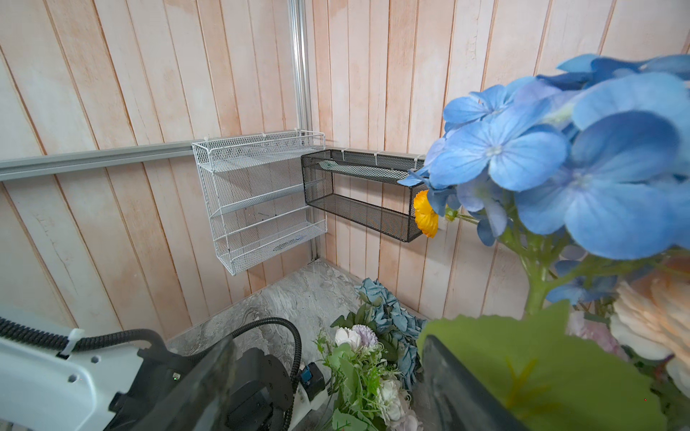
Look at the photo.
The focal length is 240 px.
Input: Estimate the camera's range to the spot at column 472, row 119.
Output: ~128mm
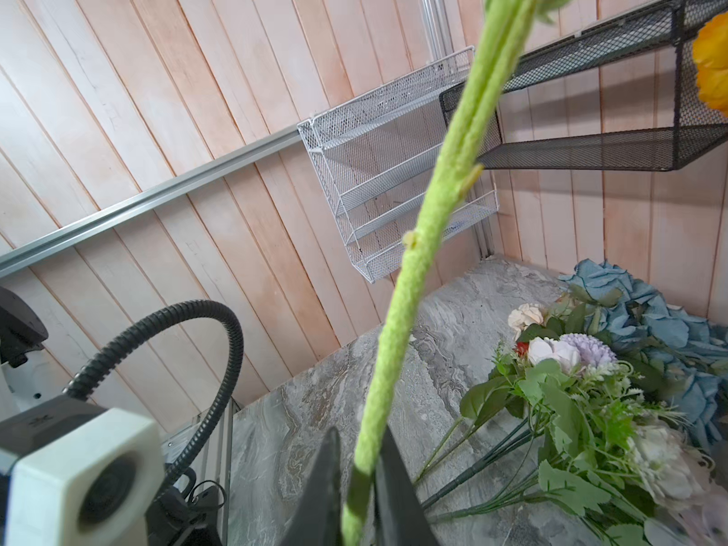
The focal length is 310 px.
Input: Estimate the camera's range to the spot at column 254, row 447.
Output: ~548mm
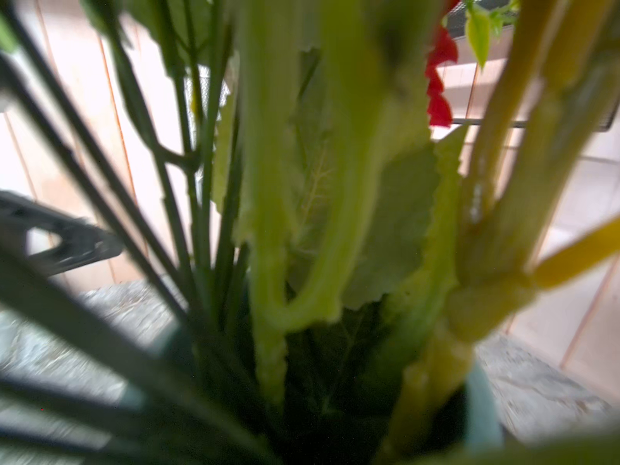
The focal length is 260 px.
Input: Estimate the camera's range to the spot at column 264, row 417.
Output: ~66mm
